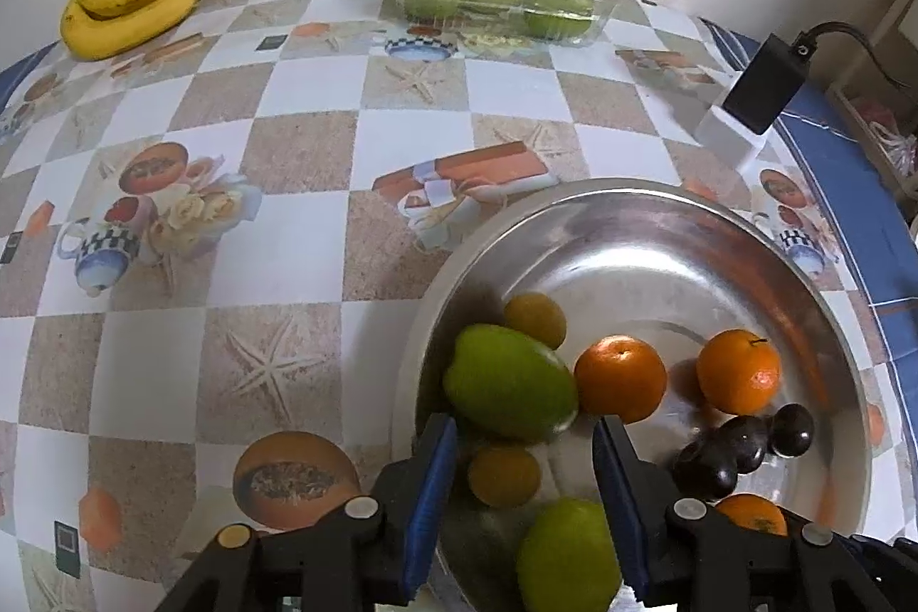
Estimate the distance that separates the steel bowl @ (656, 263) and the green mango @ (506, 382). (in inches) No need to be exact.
5 in
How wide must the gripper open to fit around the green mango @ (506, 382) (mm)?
49 mm
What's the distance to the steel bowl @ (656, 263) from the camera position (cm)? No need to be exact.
22 cm
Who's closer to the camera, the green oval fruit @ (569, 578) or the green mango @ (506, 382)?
The green oval fruit
